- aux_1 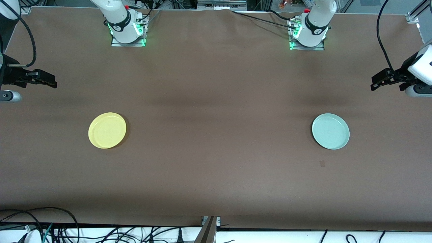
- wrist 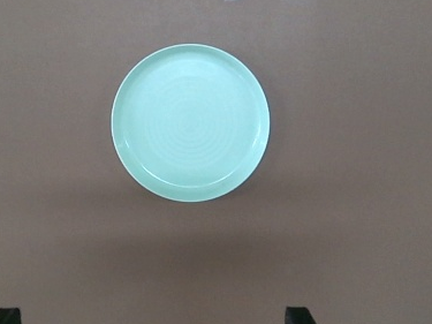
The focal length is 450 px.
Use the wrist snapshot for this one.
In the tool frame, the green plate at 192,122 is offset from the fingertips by 21 millimeters to the right, 61 millimeters up and 378 millimeters forward.
